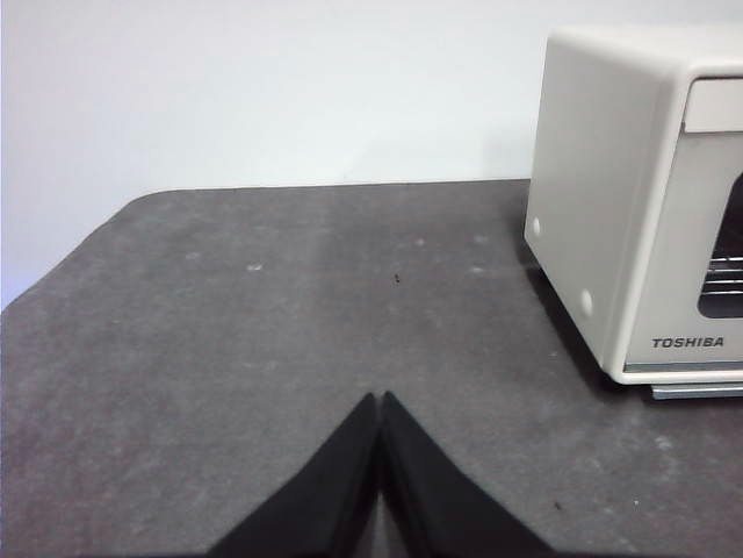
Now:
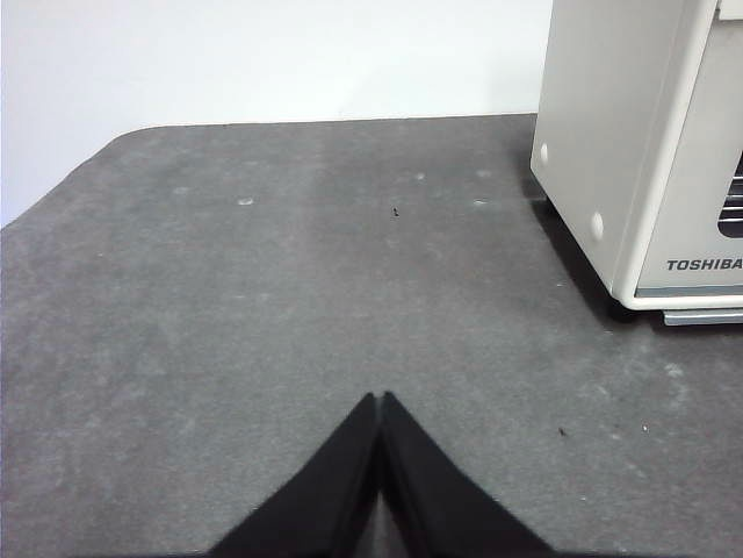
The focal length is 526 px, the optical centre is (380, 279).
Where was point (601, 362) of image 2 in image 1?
[595, 434]
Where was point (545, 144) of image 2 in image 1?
[537, 219]
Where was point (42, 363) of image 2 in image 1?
[60, 432]
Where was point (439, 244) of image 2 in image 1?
[439, 312]
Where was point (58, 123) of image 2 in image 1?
[75, 187]
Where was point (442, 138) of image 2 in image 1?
[442, 204]
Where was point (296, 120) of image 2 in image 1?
[302, 184]
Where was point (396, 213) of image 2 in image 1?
[397, 279]
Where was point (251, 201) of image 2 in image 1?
[259, 267]
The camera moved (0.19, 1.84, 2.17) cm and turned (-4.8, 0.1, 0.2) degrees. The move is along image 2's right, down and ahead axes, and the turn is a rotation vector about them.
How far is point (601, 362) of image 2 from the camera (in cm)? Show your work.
In image 1: (595, 434)
Lens distortion: small
With the camera's turn undone = (595, 434) rotated by (4.8, -0.1, -0.2) degrees = (590, 386)
Parallax in y = 386 - 362 = 24 px
Pixels from centre = 386 - 279 = 107 px
Depth = (focal length × move down - pixels from centre × move ahead) / parallax = (526 × 1.84 - 107 × 2.17) / 24 = (967.84 - 232.19) / 24 = 735.65 / 24 = 30.7 cm
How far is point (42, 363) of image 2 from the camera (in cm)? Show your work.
In image 1: (60, 432)
Lens distortion: small
With the camera's turn undone = (60, 432) rotated by (4.8, -0.1, -0.2) degrees = (66, 386)
Parallax in x = 66 - 42 = 24 px
Pixels from centre = 66 - 380 = -314 px
Depth = (focal length × move right - pixels from centre × move ahead) / parallax = (526 × 0.19 - (-314) × 2.17) / 24 = (99.94 - (-681.38)) / 24 = 781.32 / 24 = 32.6 cm
